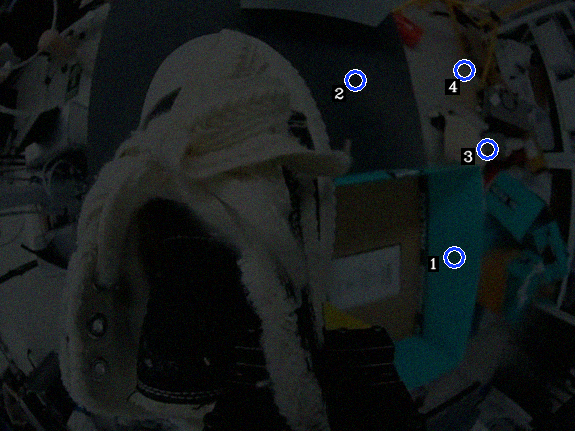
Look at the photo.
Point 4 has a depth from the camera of 1167 mm.
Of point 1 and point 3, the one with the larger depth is point 3.
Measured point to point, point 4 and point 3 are 673 mm apart.
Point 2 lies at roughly 390 mm from the camera.
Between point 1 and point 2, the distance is 377 mm.
